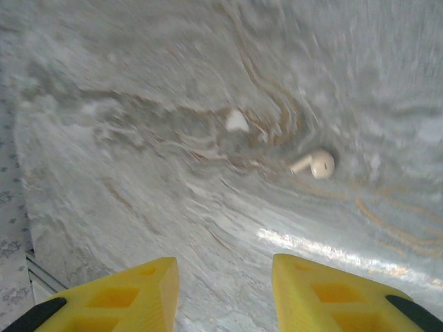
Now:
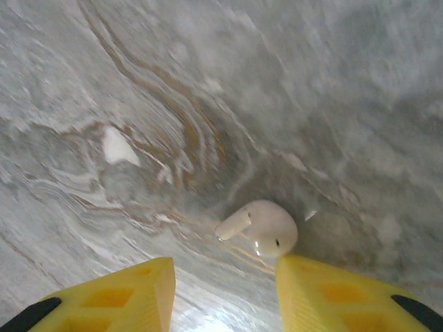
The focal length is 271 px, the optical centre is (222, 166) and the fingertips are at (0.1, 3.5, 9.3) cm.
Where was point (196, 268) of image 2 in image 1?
[268, 195]
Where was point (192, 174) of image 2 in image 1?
[280, 136]
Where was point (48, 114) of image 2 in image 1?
[194, 101]
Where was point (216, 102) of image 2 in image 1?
[301, 100]
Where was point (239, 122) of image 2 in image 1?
[311, 110]
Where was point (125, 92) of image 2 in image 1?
[252, 92]
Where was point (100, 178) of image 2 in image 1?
[217, 140]
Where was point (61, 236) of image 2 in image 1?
[168, 182]
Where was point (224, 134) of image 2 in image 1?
[303, 115]
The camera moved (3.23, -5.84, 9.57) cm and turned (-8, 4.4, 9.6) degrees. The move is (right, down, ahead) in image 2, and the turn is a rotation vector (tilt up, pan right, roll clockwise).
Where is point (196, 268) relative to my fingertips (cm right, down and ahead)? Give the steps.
In image 1: (268, 195)
Lens distortion: small
Corrected for the turn = (268, 195) rotated by (8, -4.4, -9.6) degrees = (248, 151)
Disparity in y = 151 − 268 = -117 px
Pixels from centre = 151 − 166 = -15 px
Depth = (focal length × move down − pixels from centre × move ahead) ÷ disparity = (271 × (-5.84) − (-15) × 9.57) ÷ (-117) = (-1582.64 − (-143.55)) ÷ (-117) = -1439.09 ÷ (-117) = 12.3 cm
Right of the camera = (x − centre x) × depth ÷ focal length = (196 − 222) × 12.3 ÷ 271 = -1.2 cm
Down from the camera = (y − centre y) × depth ÷ focal length = (268 − 166) × 12.3 ÷ 271 = 4.6 cm
From the fingertips = (right, down, depth) − fingertips = (-1.2, 4.6, 12.3) − (0.1, 3.5, 9.3) = (-1.3, 1.1, 3.0) cm
Between the fingers? no
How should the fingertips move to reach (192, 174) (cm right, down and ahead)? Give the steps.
In image 1: (280, 136)
Lens distortion: small
Corrected for the turn = (280, 136) rotated by (8, -4.4, -9.6) degrees = (251, 90)
Disparity in y = 90 − 174 = -84 px
Pixels from centre = 90 − 166 = -76 px
Depth = (focal length × move down − pixels from centre × move ahead) ÷ disparity = (271 × (-5.84) − (-76) × 9.57) ÷ (-84) = (-1582.64 − (-727.32)) ÷ (-84) = -855.32 ÷ (-84) = 10.2 cm
Right of the camera = (x − centre x) × depth ÷ focal length = (192 − 222) × 10.2 ÷ 271 = -1.1 cm
Down from the camera = (y − centre y) × depth ÷ focal length = (174 − 166) × 10.2 ÷ 271 = 0.3 cm
From the fingertips = (right, down, depth) − fingertips = (-1.1, 0.3, 10.2) − (0.1, 3.5, 9.3) = (-1.2, -3.2, 0.9) cm
Between the fingers? no
